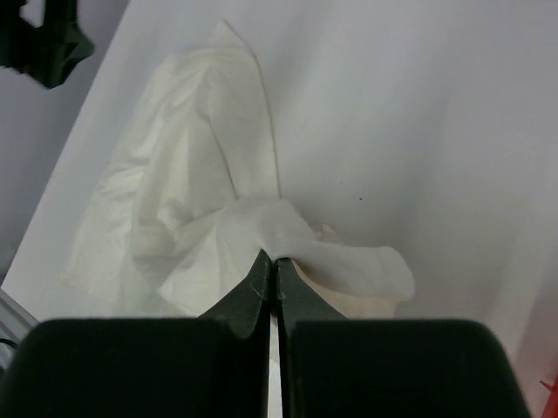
> Is the cloth near [174, 174] nearer than 0.3 m to the camera or not? (yes/no)
no
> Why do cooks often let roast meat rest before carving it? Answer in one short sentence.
Resting helps the meat hold on to its juices when it is cut.
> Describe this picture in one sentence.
A black two-fingered gripper is over a crumpled white cloth on a plain white surface, with a dark object at the top left and a bit of red at the right edge.
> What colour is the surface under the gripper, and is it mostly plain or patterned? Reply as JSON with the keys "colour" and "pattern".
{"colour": "white", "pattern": "plain"}
